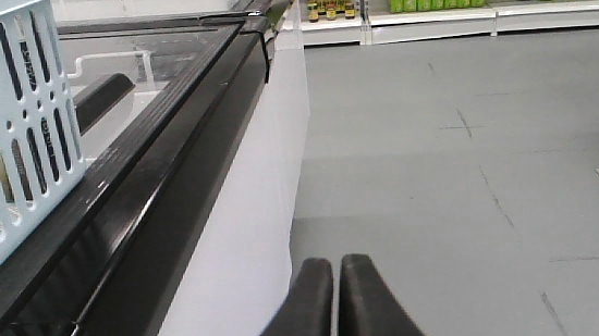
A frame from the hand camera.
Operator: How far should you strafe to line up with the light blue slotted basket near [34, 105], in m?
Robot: left by 0.182 meters
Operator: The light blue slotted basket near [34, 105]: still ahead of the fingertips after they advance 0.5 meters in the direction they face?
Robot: no
